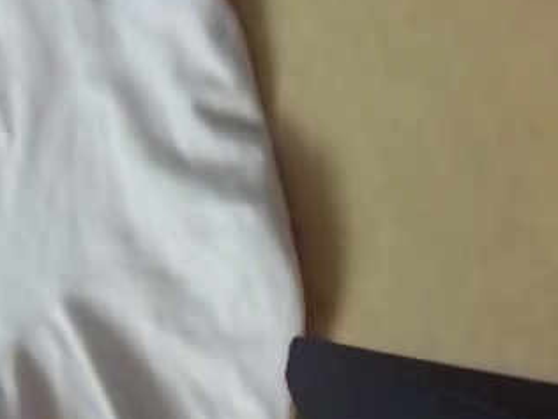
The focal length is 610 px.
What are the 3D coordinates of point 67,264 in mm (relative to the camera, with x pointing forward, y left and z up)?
(279, 101, -27)

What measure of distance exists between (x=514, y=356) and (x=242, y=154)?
138 millimetres

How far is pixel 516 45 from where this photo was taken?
0.751 feet

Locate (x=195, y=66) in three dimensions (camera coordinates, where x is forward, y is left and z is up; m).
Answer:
(0.260, 0.036, 0.063)

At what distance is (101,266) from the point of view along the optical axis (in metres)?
0.274

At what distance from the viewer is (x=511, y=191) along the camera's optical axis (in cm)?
22.7

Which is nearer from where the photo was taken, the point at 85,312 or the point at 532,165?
the point at 532,165

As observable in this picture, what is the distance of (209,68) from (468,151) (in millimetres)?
115

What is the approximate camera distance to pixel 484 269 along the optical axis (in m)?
0.227

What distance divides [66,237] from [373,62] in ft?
0.541

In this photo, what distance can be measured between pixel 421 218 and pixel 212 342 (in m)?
0.101

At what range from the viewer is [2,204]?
29.4 cm

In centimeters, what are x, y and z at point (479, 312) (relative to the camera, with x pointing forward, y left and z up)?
(22.7, -8.0, -3.9)

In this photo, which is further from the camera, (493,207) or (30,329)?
(30,329)

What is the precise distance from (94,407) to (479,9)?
0.812 feet

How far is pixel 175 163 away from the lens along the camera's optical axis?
10.20 inches

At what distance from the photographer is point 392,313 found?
0.237 meters

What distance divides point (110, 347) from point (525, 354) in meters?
0.182

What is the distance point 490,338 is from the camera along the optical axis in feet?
0.737

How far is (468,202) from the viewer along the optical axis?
23.1cm

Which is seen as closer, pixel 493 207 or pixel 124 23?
pixel 493 207
